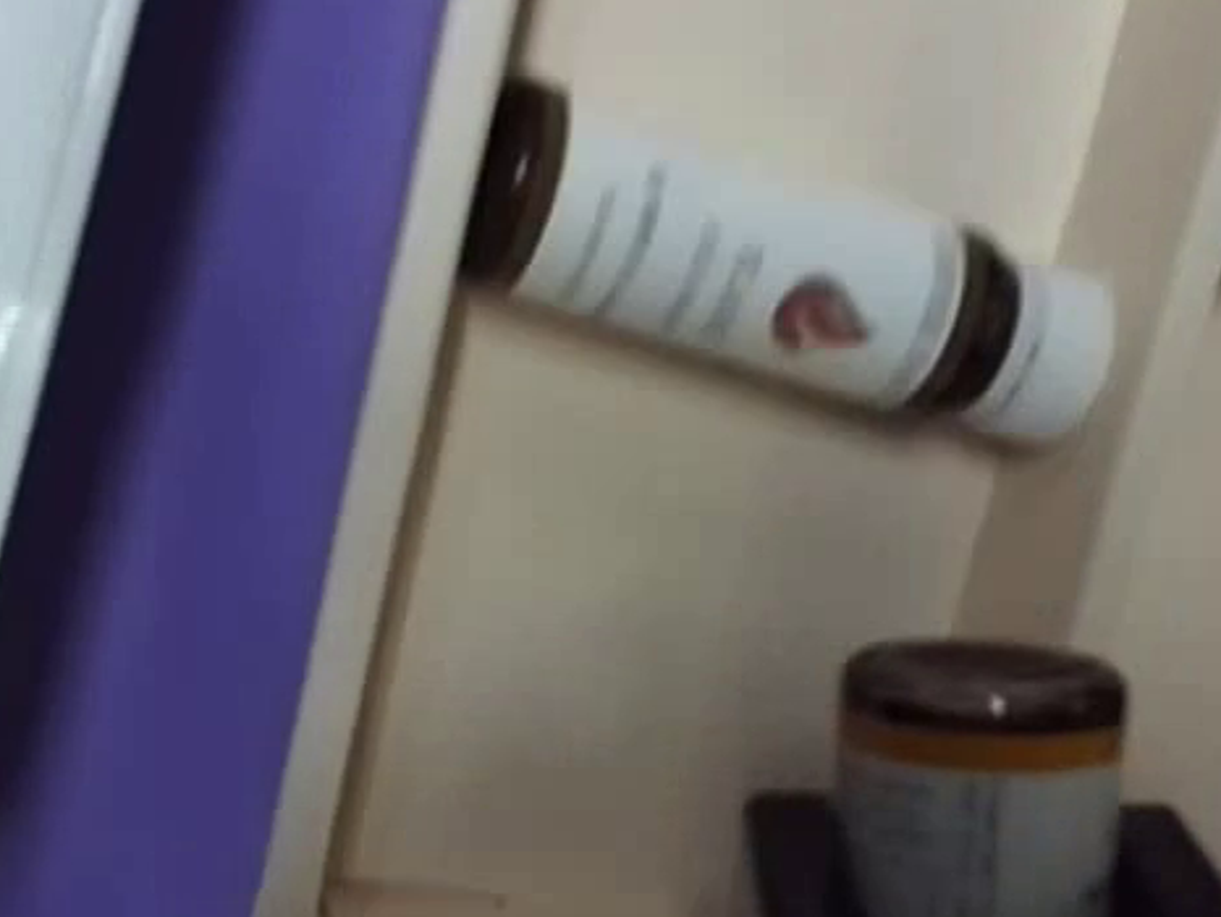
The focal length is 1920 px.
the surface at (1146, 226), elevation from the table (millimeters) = 21
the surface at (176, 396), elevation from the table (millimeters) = 0
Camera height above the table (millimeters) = 237
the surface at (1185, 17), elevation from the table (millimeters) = 17
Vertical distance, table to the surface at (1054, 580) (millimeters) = 23
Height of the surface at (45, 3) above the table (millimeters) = 42
